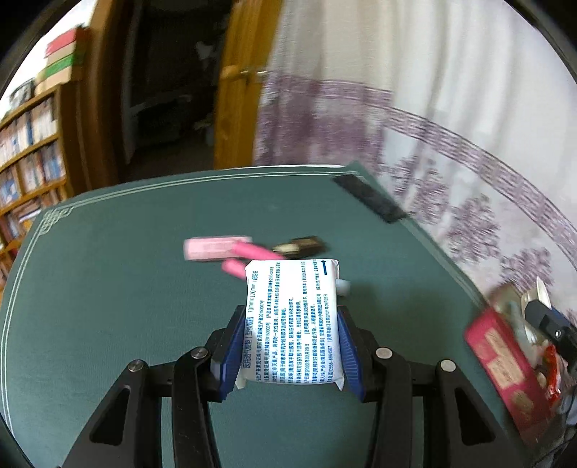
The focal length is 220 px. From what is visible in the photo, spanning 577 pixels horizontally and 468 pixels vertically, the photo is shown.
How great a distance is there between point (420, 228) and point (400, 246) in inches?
4.19

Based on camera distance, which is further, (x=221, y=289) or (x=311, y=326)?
(x=221, y=289)

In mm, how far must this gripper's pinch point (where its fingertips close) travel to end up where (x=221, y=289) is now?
116

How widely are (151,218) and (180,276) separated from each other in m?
0.123

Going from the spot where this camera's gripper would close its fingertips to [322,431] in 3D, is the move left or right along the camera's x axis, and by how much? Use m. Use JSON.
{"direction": "right", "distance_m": 0.025}

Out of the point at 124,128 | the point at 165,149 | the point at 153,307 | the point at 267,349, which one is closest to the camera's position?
the point at 267,349

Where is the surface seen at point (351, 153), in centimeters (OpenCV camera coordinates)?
(15.0, -25.6, 51.3)

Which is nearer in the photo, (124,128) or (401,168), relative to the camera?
(401,168)

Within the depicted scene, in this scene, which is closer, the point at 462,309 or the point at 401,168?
the point at 462,309

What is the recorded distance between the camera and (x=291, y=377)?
0.092m

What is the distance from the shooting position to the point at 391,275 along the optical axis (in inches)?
11.19

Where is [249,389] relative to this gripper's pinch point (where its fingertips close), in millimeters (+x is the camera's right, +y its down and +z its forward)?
(-35, 77, 25)

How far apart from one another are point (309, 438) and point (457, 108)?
48.3cm

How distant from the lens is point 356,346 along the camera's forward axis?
0.080 meters

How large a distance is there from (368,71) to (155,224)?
52.4 cm

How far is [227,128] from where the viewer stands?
2.520 ft

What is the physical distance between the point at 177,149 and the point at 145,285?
2856mm

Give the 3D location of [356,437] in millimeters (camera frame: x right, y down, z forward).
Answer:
(54, 155, 132)

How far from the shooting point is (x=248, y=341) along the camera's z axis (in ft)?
0.339

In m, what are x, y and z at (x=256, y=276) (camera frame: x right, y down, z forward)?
(-0.020, 0.013, 0.124)

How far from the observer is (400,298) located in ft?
0.843

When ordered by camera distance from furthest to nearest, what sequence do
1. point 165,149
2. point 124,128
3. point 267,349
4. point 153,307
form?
point 165,149
point 124,128
point 153,307
point 267,349

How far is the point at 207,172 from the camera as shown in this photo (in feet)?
1.268

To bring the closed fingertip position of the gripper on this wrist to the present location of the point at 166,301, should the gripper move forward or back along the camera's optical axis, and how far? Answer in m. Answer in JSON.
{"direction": "forward", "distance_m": 0.064}

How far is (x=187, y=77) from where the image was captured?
1.926 metres

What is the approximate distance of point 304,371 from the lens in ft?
0.307

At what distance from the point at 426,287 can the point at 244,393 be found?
274 mm
